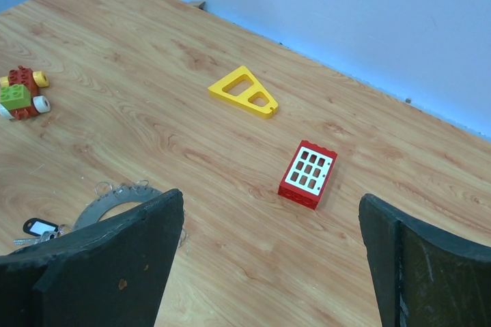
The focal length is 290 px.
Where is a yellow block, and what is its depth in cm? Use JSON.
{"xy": [242, 100], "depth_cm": 54.5}
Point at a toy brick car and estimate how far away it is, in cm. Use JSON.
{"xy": [22, 104], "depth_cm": 46.4}
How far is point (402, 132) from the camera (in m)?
0.567
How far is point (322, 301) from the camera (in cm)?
38.8
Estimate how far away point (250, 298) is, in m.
0.381
